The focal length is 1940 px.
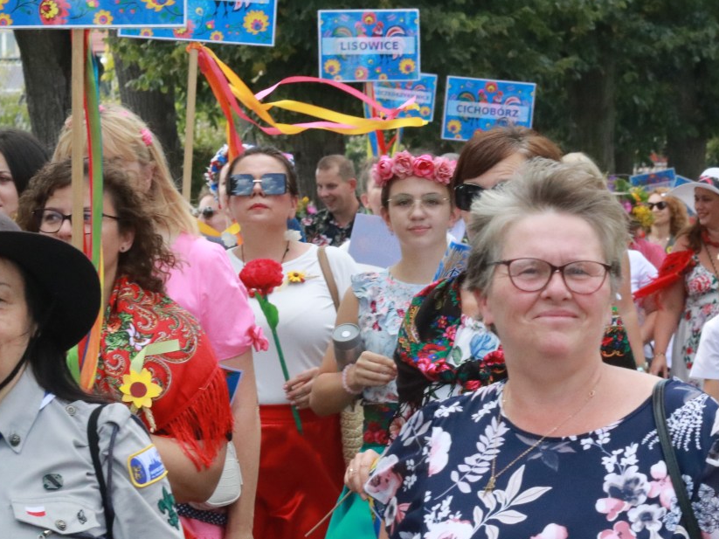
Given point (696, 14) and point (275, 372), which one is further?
point (696, 14)

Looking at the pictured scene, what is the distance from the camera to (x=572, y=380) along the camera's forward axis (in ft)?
10.6

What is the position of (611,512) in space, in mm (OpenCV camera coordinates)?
(390, 376, 2987)

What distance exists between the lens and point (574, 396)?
321 cm

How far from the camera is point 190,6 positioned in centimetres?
1077

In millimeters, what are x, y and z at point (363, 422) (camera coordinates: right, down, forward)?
(14, 493, 6262)

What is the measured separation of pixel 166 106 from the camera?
79.2 ft

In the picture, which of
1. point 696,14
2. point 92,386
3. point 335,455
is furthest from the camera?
point 696,14

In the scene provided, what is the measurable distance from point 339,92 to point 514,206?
19939 millimetres

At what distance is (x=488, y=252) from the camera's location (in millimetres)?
3354

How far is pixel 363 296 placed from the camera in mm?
6027

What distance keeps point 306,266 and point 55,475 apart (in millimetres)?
3857

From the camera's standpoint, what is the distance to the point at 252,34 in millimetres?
10731

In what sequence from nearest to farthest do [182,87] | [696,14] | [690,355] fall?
[690,355]
[182,87]
[696,14]

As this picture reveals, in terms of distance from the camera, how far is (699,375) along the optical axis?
8383mm

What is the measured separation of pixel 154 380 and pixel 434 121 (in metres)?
22.8

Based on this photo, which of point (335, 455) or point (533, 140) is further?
point (335, 455)

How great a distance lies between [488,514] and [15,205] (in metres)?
3.01

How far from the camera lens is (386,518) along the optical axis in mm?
3268

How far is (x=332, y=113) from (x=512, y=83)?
6291 millimetres

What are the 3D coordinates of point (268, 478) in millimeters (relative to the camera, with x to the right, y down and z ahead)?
(-302, 693, 6461)

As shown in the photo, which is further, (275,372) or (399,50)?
(399,50)

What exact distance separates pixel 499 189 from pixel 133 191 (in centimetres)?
162
